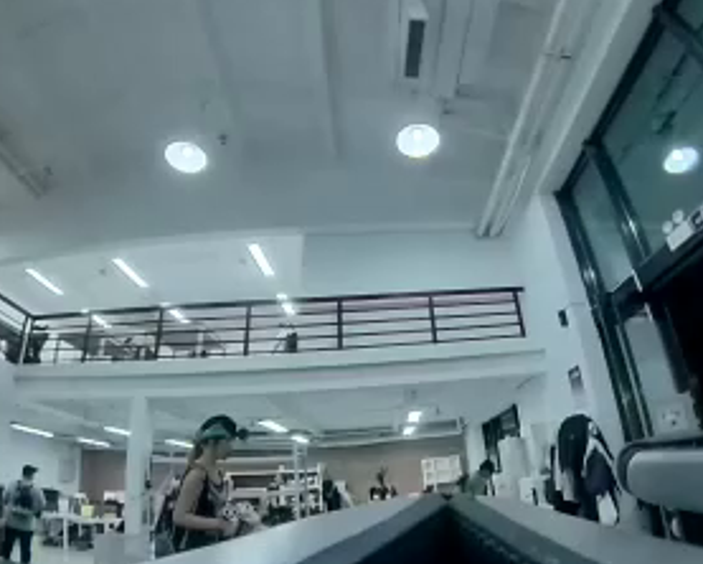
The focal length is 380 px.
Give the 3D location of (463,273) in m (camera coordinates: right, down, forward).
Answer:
(1.618, -0.144, 5.418)

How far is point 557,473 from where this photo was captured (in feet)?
10.771

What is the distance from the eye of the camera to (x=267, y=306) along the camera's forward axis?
18.142 feet

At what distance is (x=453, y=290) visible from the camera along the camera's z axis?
205.54 inches

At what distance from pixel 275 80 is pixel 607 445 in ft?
19.088

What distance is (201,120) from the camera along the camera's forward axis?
5229 mm

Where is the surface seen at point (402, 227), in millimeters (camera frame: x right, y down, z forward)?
(741, -823, 5666)

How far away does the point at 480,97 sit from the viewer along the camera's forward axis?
451.2cm

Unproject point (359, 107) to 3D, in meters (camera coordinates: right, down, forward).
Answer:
(0.046, -2.406, 5.140)

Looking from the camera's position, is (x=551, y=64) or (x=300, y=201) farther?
(x=300, y=201)

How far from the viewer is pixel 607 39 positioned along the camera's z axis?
2675 millimetres

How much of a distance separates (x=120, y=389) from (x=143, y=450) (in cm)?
86.6

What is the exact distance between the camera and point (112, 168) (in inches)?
226.59

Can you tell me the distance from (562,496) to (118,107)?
7.288 m

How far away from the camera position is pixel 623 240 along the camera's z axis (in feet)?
10.103

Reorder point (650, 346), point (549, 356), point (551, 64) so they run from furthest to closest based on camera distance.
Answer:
1. point (549, 356)
2. point (551, 64)
3. point (650, 346)

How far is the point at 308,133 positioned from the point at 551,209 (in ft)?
11.721

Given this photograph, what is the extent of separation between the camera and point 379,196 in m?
5.819

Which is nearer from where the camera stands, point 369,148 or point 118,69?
point 118,69

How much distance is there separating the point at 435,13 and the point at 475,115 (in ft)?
5.199

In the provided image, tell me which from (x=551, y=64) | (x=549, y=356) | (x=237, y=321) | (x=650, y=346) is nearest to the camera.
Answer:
(x=650, y=346)

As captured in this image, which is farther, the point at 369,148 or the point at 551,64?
the point at 369,148

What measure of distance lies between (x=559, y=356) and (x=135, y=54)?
638.4cm
